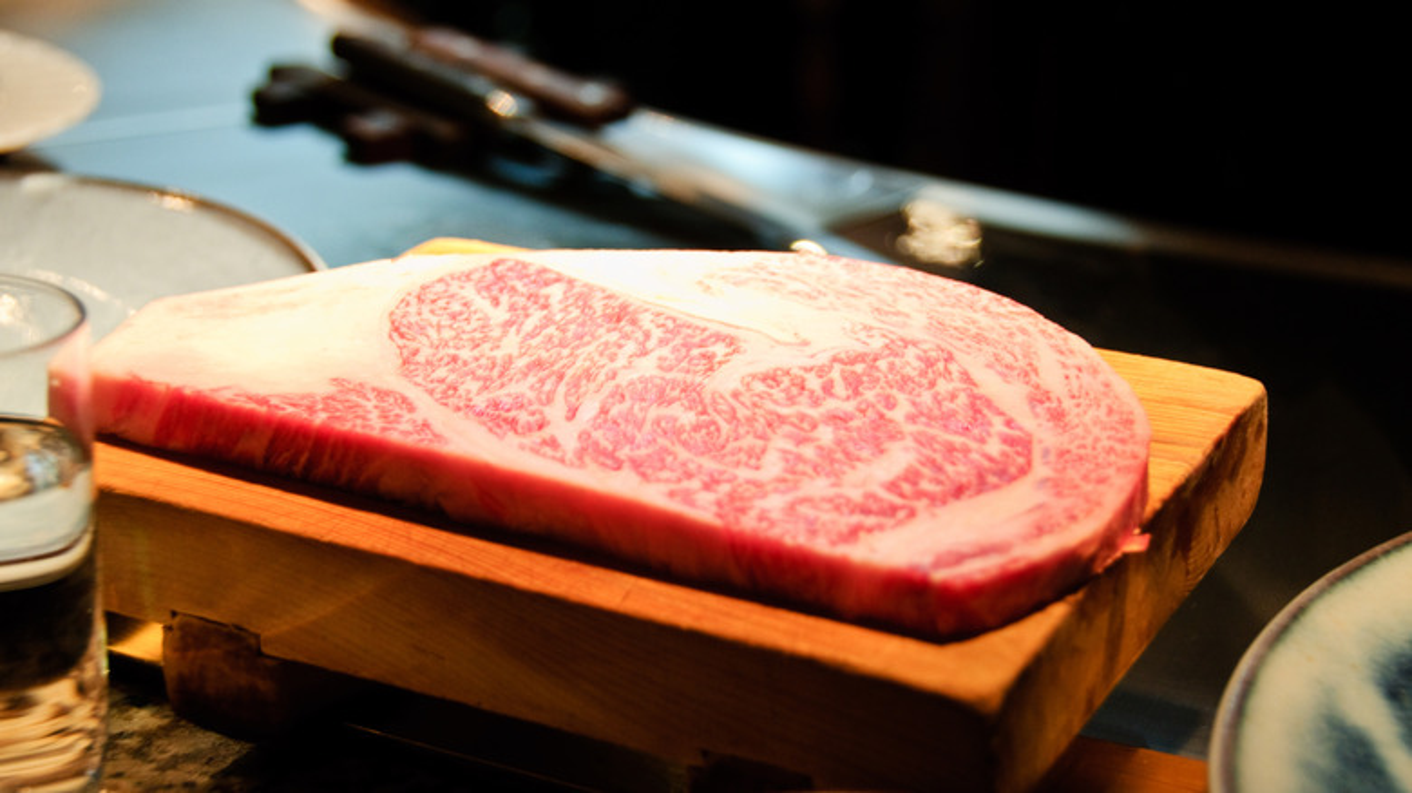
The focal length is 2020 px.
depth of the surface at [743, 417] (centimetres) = 46.1
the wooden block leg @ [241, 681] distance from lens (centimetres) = 46.4
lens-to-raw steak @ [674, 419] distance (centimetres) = 46.2
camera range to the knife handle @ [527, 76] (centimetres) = 75.5
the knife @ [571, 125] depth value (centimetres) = 73.8
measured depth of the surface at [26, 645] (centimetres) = 41.3
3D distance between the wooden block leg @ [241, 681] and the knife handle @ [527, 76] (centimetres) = 34.8
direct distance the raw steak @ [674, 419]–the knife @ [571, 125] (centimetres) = 29.8
